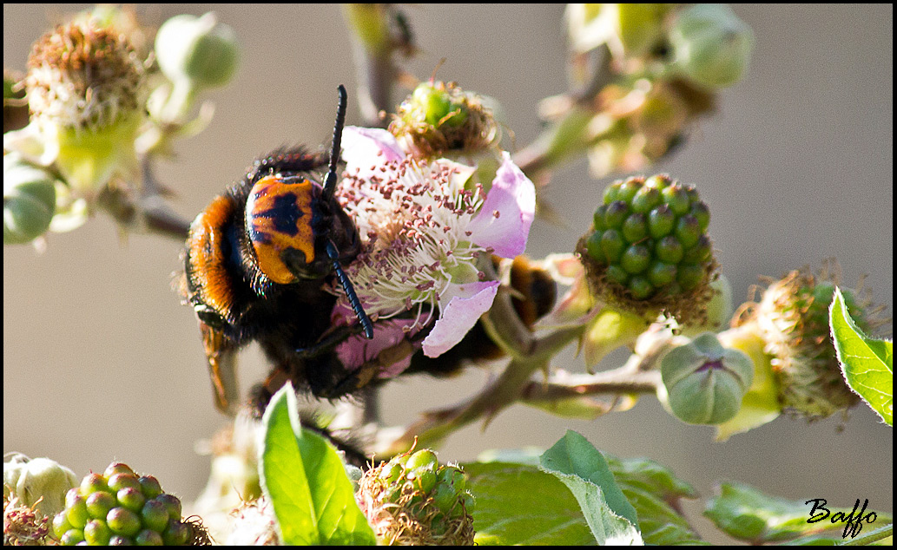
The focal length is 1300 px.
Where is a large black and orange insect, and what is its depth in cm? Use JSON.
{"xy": [293, 277], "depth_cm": 11.0}
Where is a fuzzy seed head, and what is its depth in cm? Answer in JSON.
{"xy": [807, 337], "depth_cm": 12.2}
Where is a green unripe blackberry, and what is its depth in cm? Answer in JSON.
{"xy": [651, 248], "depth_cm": 11.2}
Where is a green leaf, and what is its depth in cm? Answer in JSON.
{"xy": [635, 488], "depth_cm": 12.2}
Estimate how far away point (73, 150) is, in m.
0.133
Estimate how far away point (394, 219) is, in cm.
11.6
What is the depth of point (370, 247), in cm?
11.5
